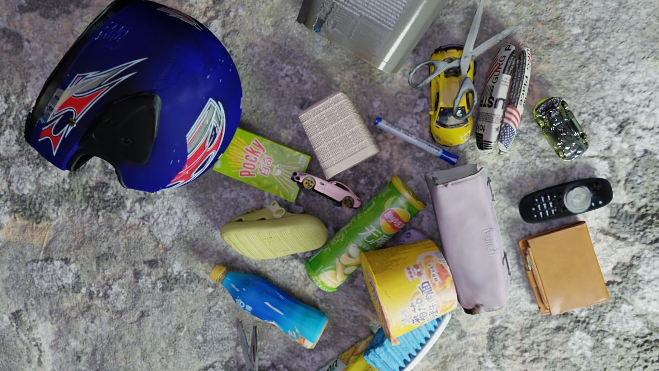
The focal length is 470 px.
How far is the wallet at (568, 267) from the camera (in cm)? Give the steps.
Opposite edges: (550, 229), (574, 309)
Real size ≈ 13.1 cm
Size in the image = √((574 − 550)² + (309 − 229)²) = 84 px
Distance from the camera = focal length × real size / size in the image = 470 × 13.1 / 84 = 73.3 cm
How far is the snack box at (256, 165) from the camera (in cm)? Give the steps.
Opposite edges: (220, 157), (301, 189)
Real size ≈ 14.9 cm
Size in the image = √((301 − 220)² + (189 − 157)²) = 87 px
Distance from the camera = focal length × real size / size in the image = 470 × 14.9 / 87 = 80.5 cm
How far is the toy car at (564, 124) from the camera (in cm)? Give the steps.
Opposite edges: (543, 99), (579, 156)
Real size ≈ 10.2 cm
Size in the image = √((579 − 543)² + (156 − 99)²) = 67 px
Distance from the camera = focal length × real size / size in the image = 470 × 10.2 / 67 = 71.6 cm
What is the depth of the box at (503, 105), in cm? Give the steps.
Opposite edges: (513, 44), (485, 150)
Real size ≈ 16.3 cm
Size in the image = √((513 − 485)² + (150 − 44)²) = 110 px
Distance from the camera = focal length × real size / size in the image = 470 × 16.3 / 110 = 69.6 cm
